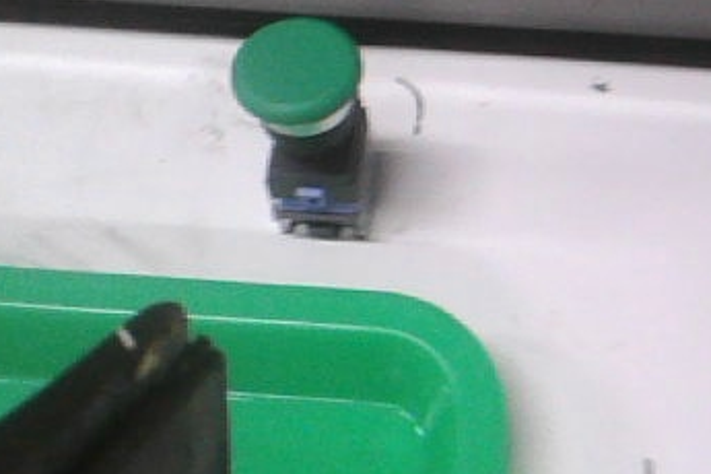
Q1. State the up/down offset of the green tray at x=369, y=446 from the gripper's pointing line in the tool frame.
A1. Down: 13.0 cm

Q2. What's the fingertip-to-target distance if the target is the green button?
A2. Approx. 18.6 cm

Q3. What side-to-side motion aligns the claw with the green tray?
A3. Left: 4.0 cm

